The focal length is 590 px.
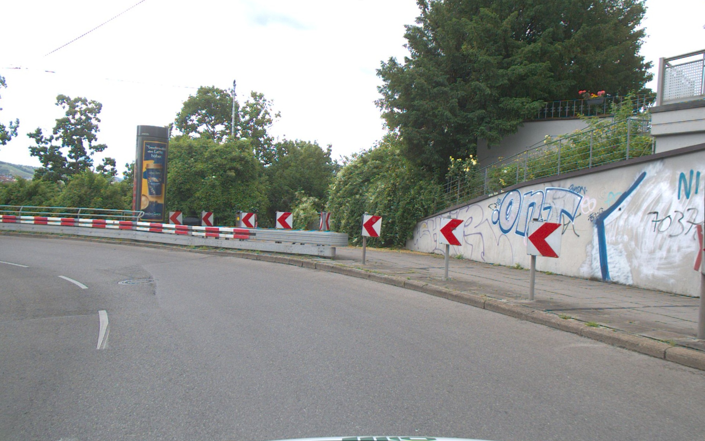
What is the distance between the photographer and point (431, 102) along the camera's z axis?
18.5 meters

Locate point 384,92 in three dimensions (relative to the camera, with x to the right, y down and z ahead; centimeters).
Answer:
(95, -424, 2111)

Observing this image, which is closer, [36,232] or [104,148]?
[36,232]

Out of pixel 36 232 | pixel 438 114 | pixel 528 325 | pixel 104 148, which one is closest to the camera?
pixel 528 325

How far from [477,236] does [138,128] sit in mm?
17065

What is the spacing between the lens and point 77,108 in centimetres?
3840

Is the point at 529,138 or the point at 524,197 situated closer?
the point at 524,197

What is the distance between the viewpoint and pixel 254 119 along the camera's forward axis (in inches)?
1844

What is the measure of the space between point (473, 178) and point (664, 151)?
7.06 m

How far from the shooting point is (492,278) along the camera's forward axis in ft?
40.8

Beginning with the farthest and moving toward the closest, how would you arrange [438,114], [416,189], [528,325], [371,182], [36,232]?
[36,232] → [371,182] → [416,189] → [438,114] → [528,325]

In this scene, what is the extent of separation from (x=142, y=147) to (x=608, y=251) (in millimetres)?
21197

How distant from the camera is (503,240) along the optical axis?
15928 millimetres

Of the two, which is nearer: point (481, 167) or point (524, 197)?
point (524, 197)

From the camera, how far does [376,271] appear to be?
13.0m

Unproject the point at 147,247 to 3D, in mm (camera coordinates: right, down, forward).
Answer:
(-8017, 1095, 22489)

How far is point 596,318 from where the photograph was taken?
7.94m

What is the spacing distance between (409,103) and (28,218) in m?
19.7

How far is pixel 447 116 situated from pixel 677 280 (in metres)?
9.00

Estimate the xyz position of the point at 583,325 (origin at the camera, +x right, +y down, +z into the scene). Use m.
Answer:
(2.82, 1.29, 7.43)

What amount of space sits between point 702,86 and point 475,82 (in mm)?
7267

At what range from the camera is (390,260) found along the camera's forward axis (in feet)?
53.0

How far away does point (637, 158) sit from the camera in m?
12.0
